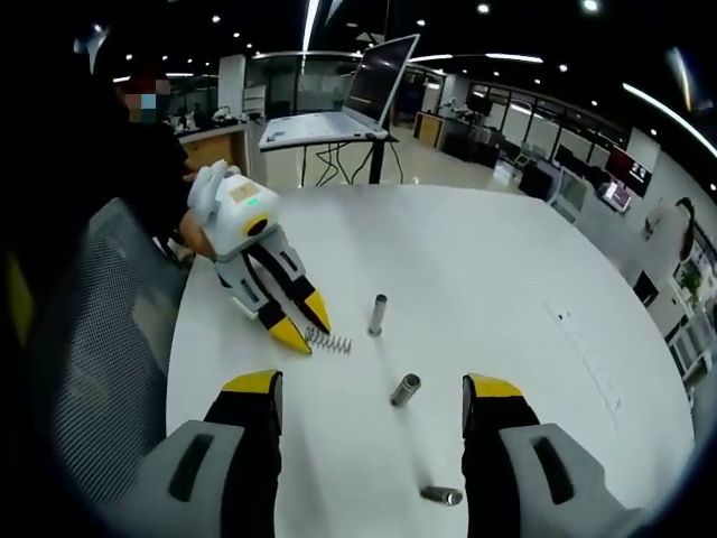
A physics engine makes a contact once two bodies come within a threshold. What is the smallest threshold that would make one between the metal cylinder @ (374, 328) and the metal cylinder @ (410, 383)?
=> 7.3 cm
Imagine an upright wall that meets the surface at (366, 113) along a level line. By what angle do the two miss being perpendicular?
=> 76 degrees
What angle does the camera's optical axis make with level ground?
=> 42 degrees
